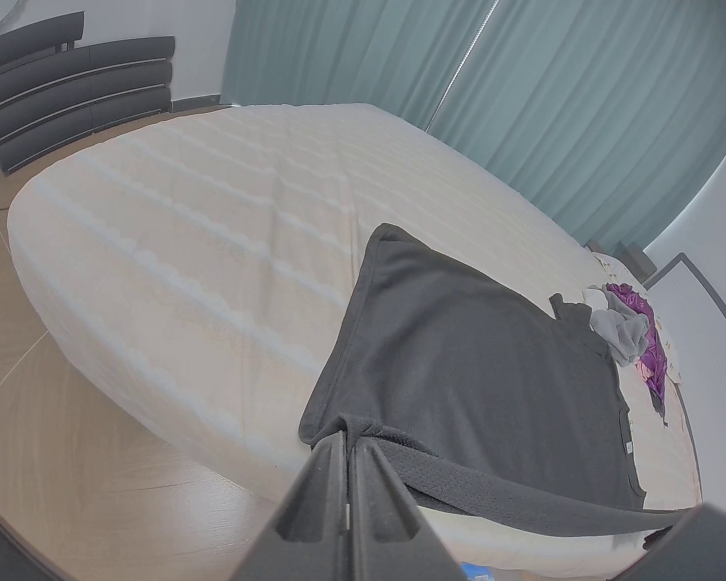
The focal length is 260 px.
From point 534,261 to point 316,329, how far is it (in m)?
0.607

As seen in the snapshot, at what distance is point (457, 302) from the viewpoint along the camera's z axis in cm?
32.0

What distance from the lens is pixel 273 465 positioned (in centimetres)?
15.8

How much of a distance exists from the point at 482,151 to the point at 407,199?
4.247 feet

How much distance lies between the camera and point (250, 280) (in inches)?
9.06

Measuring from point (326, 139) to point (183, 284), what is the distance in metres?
0.497

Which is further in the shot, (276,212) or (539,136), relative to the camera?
(539,136)

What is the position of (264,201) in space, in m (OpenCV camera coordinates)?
(-0.126, -0.116, 0.312)

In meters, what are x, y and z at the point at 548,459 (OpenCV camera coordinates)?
(0.206, 0.179, 0.212)

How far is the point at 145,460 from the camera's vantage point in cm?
35.4

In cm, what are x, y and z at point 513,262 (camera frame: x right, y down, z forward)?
(32.3, -6.4, 51.3)

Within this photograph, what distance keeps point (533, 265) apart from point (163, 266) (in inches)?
27.22

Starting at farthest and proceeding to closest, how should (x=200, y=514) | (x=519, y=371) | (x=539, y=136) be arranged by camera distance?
(x=539, y=136), (x=200, y=514), (x=519, y=371)

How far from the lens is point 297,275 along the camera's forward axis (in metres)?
0.258

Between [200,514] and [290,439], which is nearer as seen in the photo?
[290,439]

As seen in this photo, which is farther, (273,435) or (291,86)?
(291,86)

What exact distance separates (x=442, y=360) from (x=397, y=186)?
0.376 m

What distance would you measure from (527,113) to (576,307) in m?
1.324

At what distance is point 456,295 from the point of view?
0.328 meters

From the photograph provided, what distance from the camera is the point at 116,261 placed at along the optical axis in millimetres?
182

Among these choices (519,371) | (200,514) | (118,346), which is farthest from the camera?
(200,514)

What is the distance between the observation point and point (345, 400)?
18.8 cm

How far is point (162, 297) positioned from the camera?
184 mm
